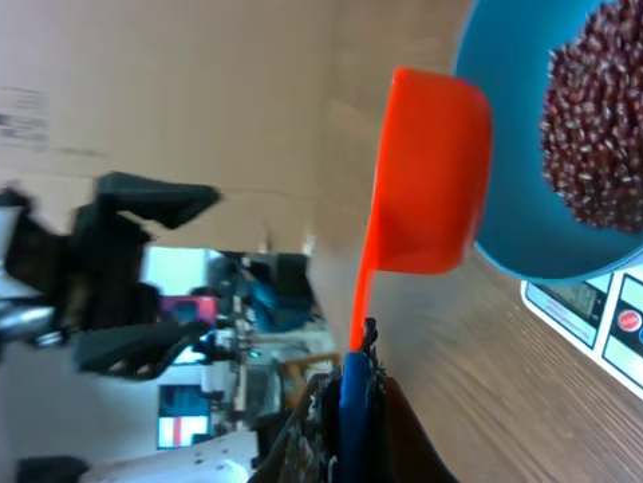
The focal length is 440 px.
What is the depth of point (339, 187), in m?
0.834
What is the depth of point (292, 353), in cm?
242.2
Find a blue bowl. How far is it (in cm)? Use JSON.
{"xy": [541, 247], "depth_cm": 22.0}
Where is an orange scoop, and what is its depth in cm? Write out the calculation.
Location: (434, 141)
Edges: (372, 208), (478, 226)
Span in the image = sqrt((478 - 372)^2 + (226 - 208)^2) = 108 px
True span: about 3.1 cm
Distance = focal length * true span / span in the image = 440 * 3.1 / 108 = 12.6 cm
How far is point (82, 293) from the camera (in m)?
0.286
